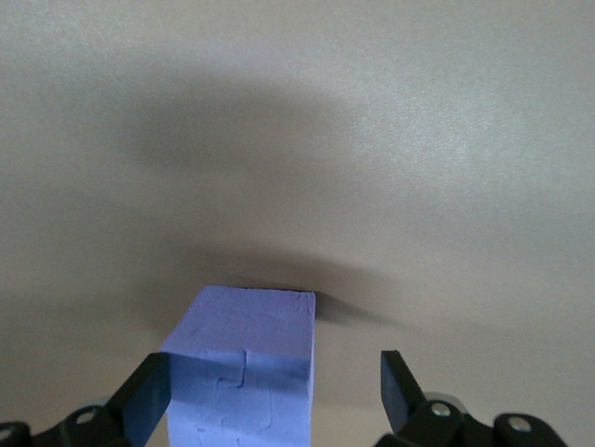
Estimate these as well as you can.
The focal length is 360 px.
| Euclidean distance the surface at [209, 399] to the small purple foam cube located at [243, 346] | 2.6 centimetres |
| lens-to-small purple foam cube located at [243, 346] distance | 14.7 centimetres |
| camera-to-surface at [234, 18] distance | 16.0 centimetres |
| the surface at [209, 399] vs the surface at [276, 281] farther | the surface at [276, 281] |
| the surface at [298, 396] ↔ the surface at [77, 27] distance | 19.0 centimetres |
